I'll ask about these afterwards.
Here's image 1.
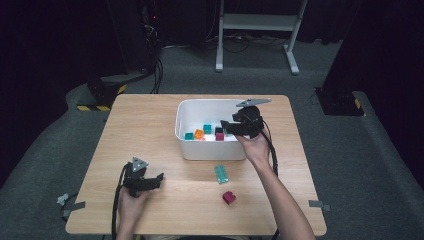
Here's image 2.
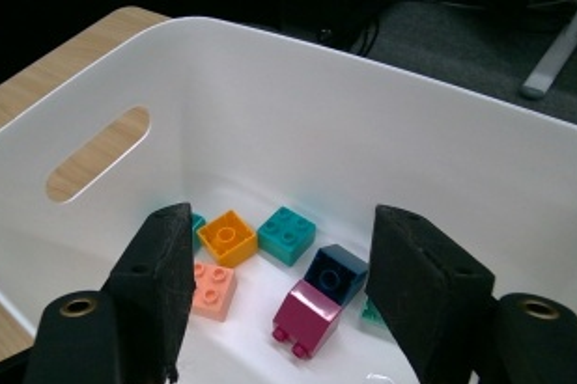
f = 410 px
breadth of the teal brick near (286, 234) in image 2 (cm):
3.6
